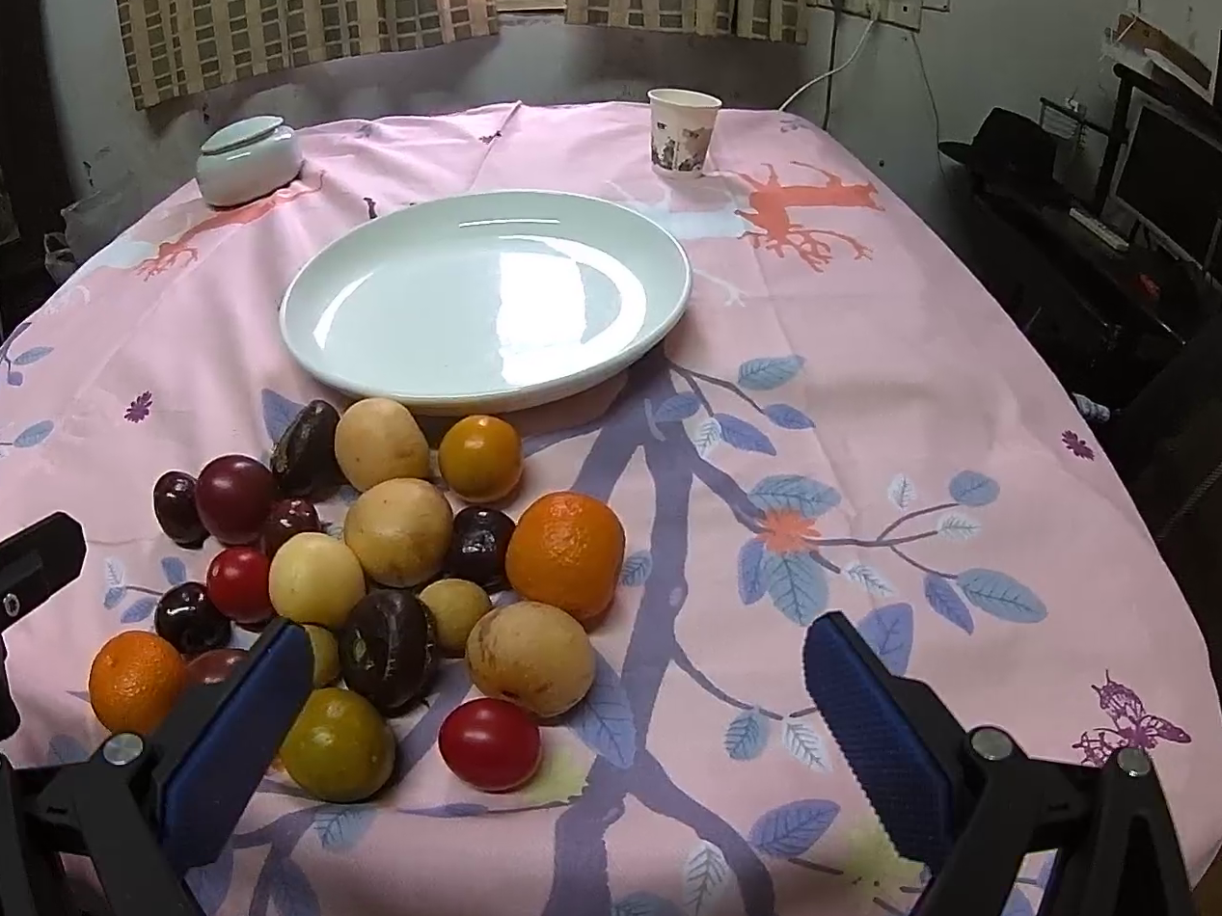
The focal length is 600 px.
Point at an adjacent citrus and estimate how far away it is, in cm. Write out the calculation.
Position in the image: (570, 542)
Edges: (515, 532), (619, 572)
Apparent size = sqrt((619 - 515)^2 + (572 - 532)^2) = 111 px
Real size: about 3.9 cm
Depth = focal length * real size / apparent size = 600 * 3.9 / 111 = 21.1 cm
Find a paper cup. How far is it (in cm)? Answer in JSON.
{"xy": [683, 120], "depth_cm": 48.8}
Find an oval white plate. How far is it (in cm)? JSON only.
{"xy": [479, 302], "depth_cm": 37.1}
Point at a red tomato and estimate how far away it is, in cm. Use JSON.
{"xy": [490, 741], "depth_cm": 16.3}
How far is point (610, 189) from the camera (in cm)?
51.6
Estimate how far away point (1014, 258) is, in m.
0.847
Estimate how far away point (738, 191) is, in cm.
49.5
